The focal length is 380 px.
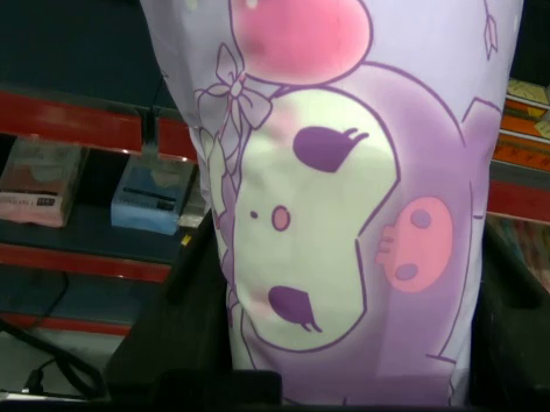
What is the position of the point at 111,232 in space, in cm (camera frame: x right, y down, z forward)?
(-30.0, 4.9, 73.0)

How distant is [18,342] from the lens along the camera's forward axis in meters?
1.076

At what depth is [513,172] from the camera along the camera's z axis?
373mm

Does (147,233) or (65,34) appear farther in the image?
(147,233)

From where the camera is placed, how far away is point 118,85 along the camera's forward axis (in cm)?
35.9

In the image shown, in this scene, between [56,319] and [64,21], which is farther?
[56,319]

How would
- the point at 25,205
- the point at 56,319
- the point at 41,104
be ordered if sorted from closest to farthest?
the point at 41,104 < the point at 25,205 < the point at 56,319

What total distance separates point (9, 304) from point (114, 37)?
93.1 centimetres

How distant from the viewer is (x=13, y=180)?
71.8 centimetres

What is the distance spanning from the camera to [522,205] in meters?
0.381

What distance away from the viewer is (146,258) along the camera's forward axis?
722mm

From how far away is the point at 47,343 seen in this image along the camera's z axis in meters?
1.074

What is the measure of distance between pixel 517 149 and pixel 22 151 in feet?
2.675

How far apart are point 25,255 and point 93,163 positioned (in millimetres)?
204

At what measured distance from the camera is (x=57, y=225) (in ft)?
2.337

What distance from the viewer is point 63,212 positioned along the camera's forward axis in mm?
712

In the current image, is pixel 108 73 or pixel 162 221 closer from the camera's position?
pixel 108 73

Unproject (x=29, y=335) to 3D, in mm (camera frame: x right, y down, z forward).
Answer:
(-648, 346, 1064)

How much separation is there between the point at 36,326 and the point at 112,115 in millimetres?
944

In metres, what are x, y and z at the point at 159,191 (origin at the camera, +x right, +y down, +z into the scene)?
(-0.215, -0.026, 0.734)

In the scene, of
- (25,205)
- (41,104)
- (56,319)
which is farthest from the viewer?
(56,319)

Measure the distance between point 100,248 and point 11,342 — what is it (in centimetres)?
60.2

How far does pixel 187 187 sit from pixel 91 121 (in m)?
0.398
